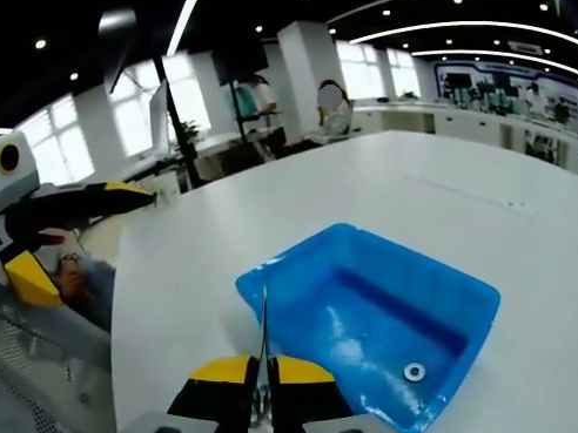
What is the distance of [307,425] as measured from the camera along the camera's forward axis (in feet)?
0.16

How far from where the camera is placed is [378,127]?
2894 millimetres

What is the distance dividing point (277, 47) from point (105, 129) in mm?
3476

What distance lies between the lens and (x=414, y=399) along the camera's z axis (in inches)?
4.50

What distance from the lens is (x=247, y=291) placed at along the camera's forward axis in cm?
18.1

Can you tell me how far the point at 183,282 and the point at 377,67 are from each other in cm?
634.5

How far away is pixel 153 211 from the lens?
23.36 inches

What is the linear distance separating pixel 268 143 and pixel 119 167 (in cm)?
272.4

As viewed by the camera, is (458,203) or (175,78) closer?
(458,203)

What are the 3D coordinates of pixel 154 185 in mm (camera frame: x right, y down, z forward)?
(-342, -84, 569)

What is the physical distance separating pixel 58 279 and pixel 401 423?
1.01m

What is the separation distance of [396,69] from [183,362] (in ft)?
22.39

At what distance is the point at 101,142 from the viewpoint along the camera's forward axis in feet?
10.11

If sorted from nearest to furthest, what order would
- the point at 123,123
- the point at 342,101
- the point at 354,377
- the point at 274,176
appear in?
the point at 354,377
the point at 274,176
the point at 342,101
the point at 123,123

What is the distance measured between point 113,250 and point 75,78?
9.947ft

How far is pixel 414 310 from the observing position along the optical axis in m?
0.18

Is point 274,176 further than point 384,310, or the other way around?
point 274,176

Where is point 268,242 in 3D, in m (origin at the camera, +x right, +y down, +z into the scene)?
(-0.028, 0.036, 0.341)

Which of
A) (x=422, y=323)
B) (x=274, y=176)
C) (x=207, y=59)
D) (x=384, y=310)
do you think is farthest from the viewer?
(x=207, y=59)

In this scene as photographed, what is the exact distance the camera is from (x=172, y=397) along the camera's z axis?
0.464ft

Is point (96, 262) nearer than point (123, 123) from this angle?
Yes

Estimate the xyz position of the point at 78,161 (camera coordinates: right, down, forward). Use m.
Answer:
(-3.392, -1.012, 2.913)

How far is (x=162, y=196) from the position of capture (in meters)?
0.57
